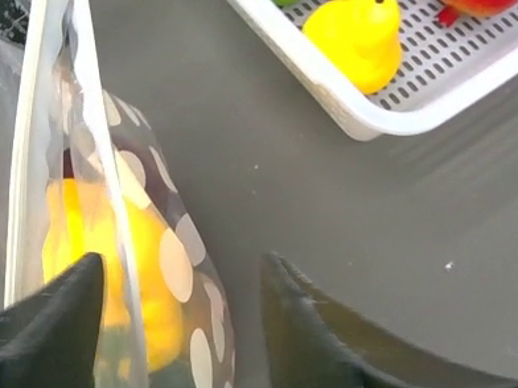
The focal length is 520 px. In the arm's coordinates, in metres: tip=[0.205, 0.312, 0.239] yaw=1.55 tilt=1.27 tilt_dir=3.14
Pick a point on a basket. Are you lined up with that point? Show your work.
Basket: pixel (453, 65)
Where the gripper would land if it went straight down: (198, 349)
Offset right in the image ≈ 0.208 m
Offset up in the image ≈ 0.220 m
Image right, in the arm's axes = (cos(yaw), sin(yaw)) = (cos(1.55), sin(1.55)) = (0.021, 1.000)
Image up, in the arm's axes = (-sin(yaw), cos(yaw)) = (-1.000, 0.021)
Move = offset right × image right + offset up × image up = 0.208 × (0.021, 1.000) + 0.220 × (-1.000, 0.021) = (-0.216, 0.213) m
Goal = tip + move = (0.205, 0.312) + (-0.216, 0.213) = (-0.011, 0.525) m
Length of the move = √((-0.216)² + 0.213²) = 0.303 m
Lined up (within 0.02 m)? 0.303 ≥ 0.02, so no
